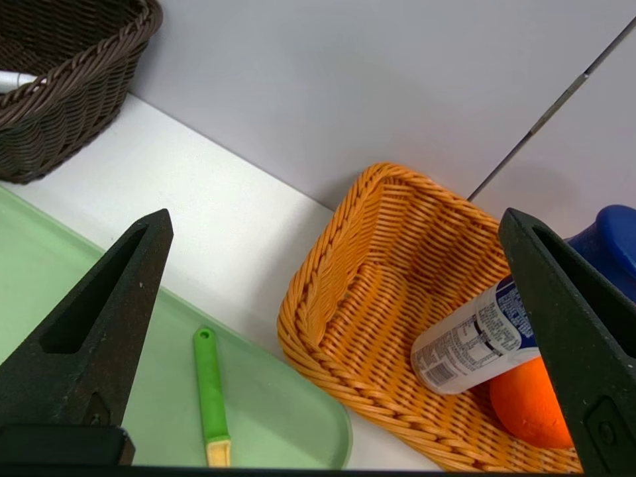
<question>Which is further off, point (x=13, y=137) or point (x=229, y=255)?</question>
<answer>Point (x=229, y=255).</answer>
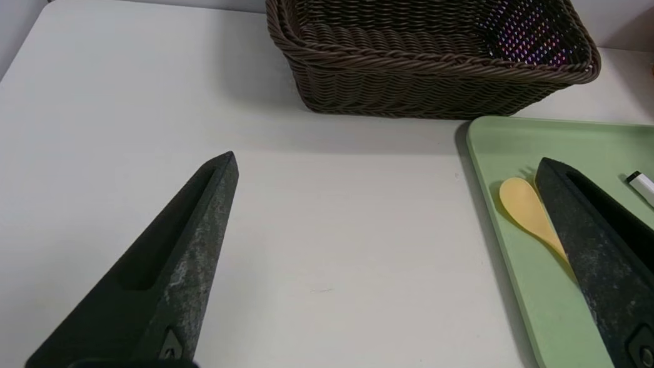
<question>Which is further off, point (x=158, y=141) or point (x=350, y=304)?</question>
<answer>Point (x=158, y=141).</answer>
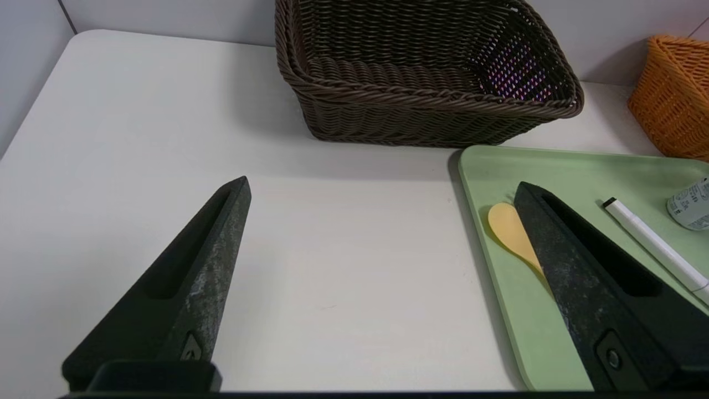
<question>Which is further off, point (x=400, y=206) or point (x=387, y=30)?</question>
<answer>Point (x=387, y=30).</answer>
